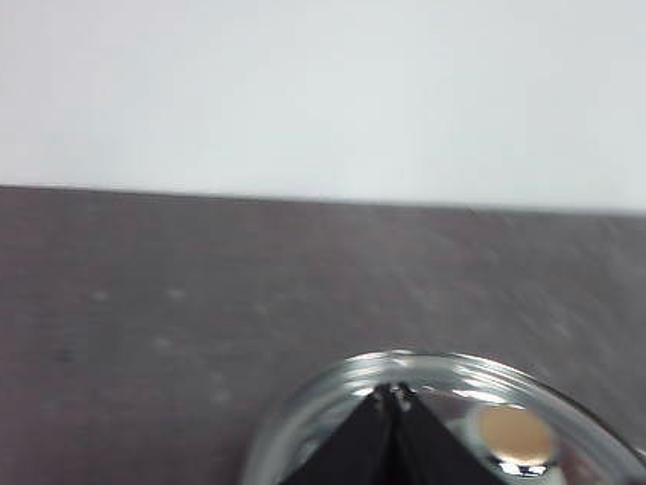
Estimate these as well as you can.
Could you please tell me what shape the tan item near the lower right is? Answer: The tan item looks round.
Judging by depth only, is the spot at x=516, y=434 nearer to the viewer than the spot at x=181, y=423? (Y/N) Answer: Y
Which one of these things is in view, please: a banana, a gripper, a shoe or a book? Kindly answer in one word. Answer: Gripper
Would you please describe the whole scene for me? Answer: A dark brown surface fills the middle of the view, with a plain white area above it. At the bottom, a shiny object with a curved silver rim is partly in view, with a tan round part on it or in it. The dark tip of a gripper reaches up in front of it.
what is distance of the spot at x=285, y=98 to the camera Answer: 78.1 cm
